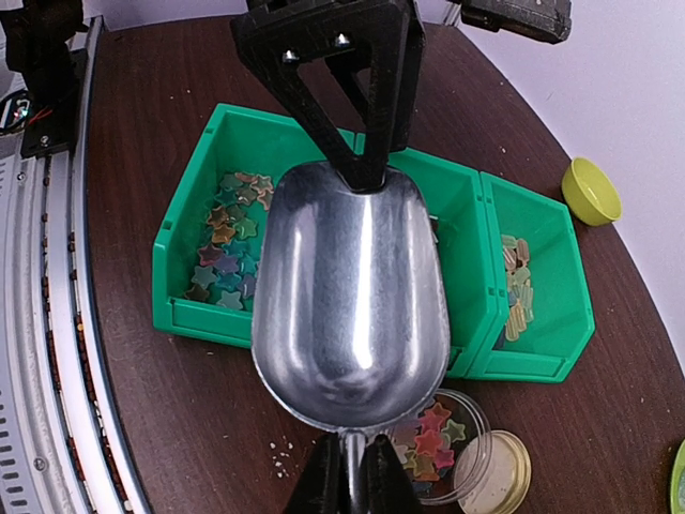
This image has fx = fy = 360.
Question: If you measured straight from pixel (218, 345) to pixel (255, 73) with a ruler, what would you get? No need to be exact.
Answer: 21 cm

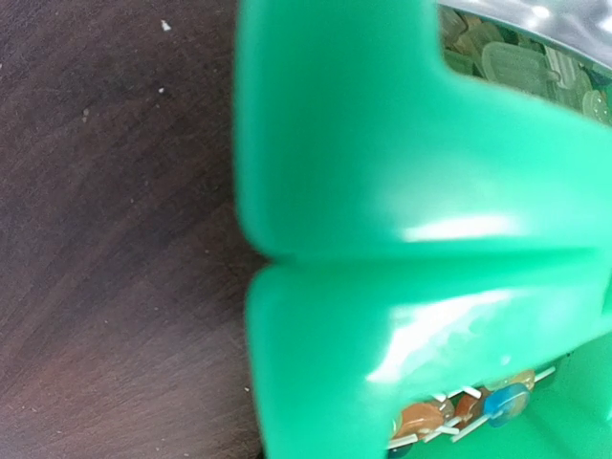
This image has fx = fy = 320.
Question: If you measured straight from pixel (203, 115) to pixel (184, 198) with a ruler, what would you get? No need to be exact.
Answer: 3 cm

